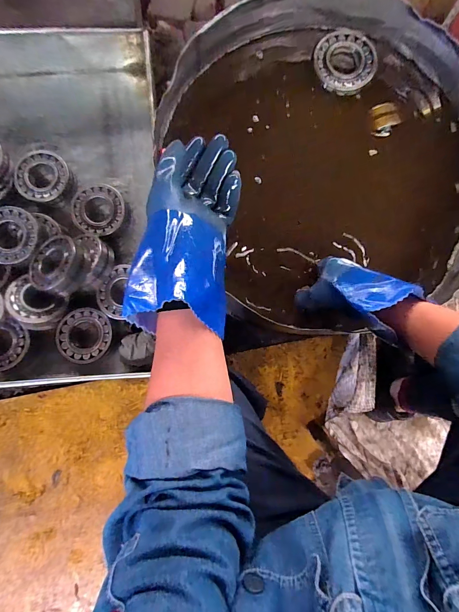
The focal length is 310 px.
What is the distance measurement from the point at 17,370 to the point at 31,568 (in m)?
0.512

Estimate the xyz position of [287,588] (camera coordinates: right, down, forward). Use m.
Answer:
(0.043, 0.210, 0.234)

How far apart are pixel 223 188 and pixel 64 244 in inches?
15.50

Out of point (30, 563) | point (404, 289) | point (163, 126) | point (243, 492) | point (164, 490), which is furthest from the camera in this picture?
point (30, 563)

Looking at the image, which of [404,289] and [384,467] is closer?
[404,289]

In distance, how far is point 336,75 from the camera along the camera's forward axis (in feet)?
1.880

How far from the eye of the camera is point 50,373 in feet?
2.234

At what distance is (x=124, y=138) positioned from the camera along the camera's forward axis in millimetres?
711

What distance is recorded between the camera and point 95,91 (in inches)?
28.05

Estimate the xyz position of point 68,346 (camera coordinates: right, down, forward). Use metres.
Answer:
(-0.336, 0.084, 0.658)

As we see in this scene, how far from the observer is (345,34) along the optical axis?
57.2 cm

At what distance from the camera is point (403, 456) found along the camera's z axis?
31.41 inches

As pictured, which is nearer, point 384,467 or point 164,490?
point 164,490

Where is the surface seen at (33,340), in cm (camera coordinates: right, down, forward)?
(-41.8, 7.4, 67.1)

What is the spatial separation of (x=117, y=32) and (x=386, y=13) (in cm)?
51.1

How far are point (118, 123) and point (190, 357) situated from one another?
0.659m

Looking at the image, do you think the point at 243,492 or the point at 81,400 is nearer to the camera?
the point at 243,492

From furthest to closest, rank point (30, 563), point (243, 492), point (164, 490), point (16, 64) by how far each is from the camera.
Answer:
1. point (30, 563)
2. point (16, 64)
3. point (243, 492)
4. point (164, 490)

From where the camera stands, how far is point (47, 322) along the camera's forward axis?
660 millimetres

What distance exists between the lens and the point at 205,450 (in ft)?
0.885

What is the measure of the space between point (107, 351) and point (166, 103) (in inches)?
18.79

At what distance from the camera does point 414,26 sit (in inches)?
21.20

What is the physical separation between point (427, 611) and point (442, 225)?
1.935ft
